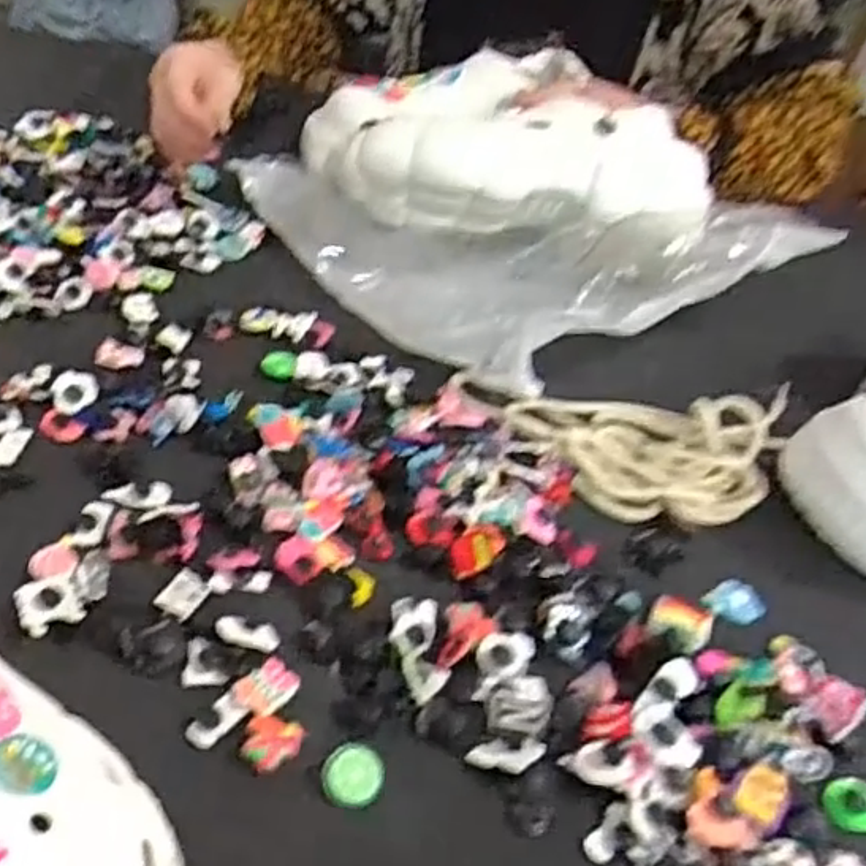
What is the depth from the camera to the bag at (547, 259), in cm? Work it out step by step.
Edges: (237, 163), (841, 240)
Physical span parallel to the image plane ≈ 46.8 cm
Apparent span = √((841 - 237)² + (240 - 163)²) = 609 px
Focal length ≈ 930 px
Depth = focal length · physical span / apparent span = 930 · 46.8 / 609 = 71.5 cm
